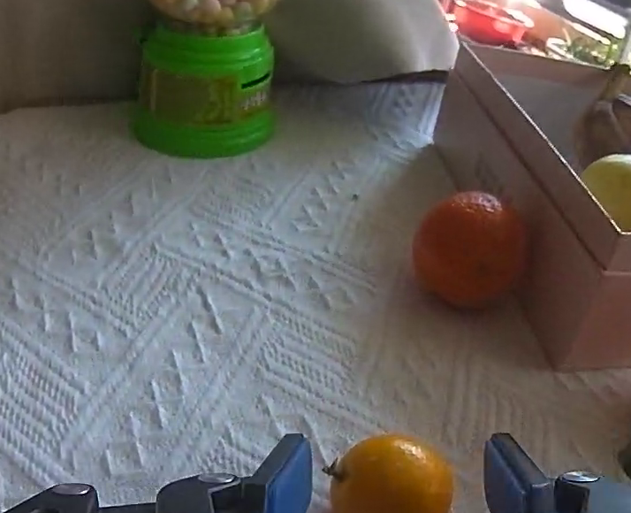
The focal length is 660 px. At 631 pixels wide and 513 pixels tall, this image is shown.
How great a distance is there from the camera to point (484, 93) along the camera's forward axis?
12.97 inches

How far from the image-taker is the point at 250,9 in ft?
1.064

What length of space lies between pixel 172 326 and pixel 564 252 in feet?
0.502

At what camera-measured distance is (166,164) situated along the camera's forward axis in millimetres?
341

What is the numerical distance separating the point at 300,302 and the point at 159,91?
0.503 ft

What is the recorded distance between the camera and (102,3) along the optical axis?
0.350m

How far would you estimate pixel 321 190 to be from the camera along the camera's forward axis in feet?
1.111

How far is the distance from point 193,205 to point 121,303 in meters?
0.076

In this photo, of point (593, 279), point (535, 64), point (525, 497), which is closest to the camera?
point (525, 497)

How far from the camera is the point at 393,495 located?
0.550 ft

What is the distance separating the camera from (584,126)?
36.3 centimetres

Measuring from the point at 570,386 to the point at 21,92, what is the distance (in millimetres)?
342

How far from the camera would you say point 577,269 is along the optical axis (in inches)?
9.25

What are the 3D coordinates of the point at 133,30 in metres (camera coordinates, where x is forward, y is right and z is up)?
(0.365, -0.109, 0.132)

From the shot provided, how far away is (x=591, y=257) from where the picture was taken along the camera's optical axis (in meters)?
0.227

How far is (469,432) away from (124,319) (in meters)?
0.134

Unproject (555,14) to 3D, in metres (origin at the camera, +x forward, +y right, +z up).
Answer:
(2.258, 0.877, 0.921)

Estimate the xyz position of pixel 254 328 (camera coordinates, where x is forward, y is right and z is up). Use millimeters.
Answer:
(250, -23, -27)

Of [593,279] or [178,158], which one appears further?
[178,158]

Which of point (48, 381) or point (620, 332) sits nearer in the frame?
point (48, 381)

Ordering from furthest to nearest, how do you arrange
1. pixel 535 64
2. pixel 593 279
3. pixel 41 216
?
1. pixel 535 64
2. pixel 41 216
3. pixel 593 279

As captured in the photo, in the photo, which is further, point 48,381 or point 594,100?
point 594,100

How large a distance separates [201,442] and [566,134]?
30.3cm
